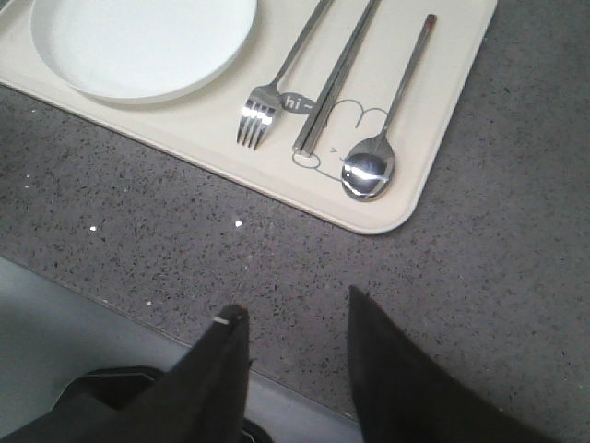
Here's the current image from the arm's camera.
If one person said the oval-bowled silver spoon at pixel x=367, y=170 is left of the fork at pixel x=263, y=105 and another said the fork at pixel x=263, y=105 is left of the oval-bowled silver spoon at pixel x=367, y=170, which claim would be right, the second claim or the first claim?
the second claim
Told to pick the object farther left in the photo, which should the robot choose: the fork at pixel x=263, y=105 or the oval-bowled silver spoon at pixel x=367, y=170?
the fork
